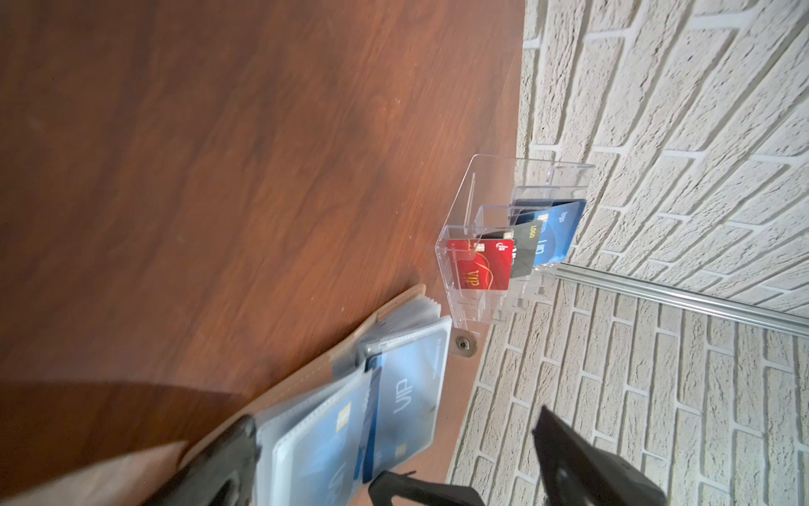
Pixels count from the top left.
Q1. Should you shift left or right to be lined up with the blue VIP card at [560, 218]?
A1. right

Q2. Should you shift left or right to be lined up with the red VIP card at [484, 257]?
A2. right

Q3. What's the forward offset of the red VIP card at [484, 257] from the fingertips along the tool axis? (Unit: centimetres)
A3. about 16 cm

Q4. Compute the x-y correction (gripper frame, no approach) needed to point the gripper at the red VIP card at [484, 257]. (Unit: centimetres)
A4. right 8 cm, down 2 cm

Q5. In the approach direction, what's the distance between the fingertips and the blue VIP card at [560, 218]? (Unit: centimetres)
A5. about 17 cm

